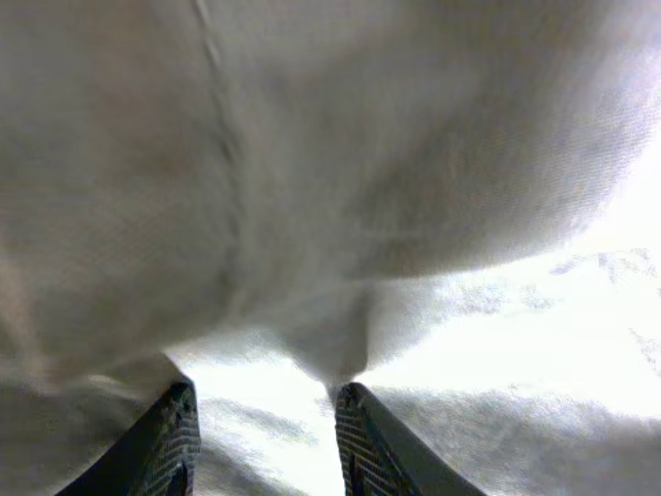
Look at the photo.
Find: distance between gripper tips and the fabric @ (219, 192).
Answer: That's about 47 mm.
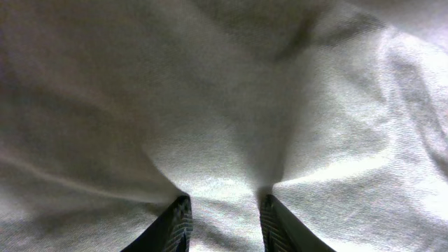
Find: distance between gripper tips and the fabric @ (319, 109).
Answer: That's about 55 mm.
